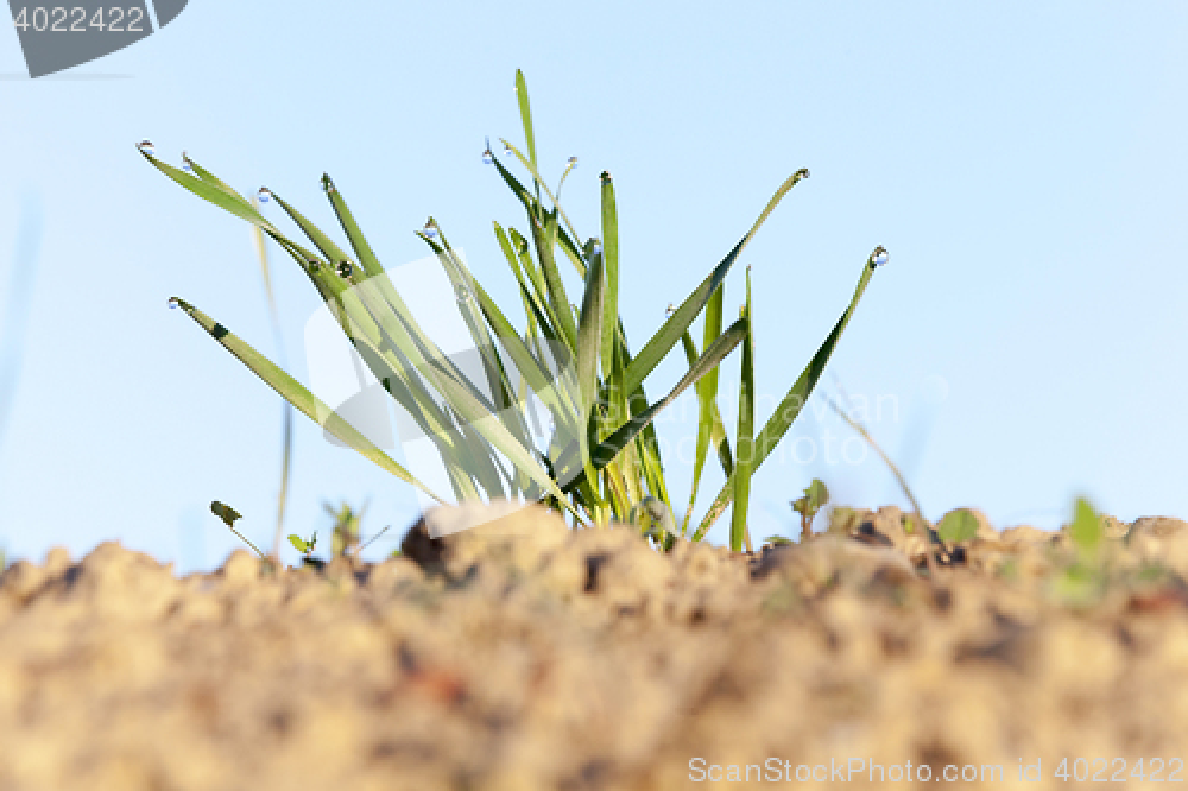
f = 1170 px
- the surface at x=388, y=412 depth estimate (cm): 20.7
- the clump of young grass at pixel x=533, y=359 camera range (cm): 19.9
- the surface at x=355, y=317 or the surface at x=1072, y=678 farther away: surface at x=355, y=317
- range to the sunlit grass leaf at pixel x=792, y=400 (cm): 20.8
- distance camera to the surface at x=343, y=255 (cm): 20.1
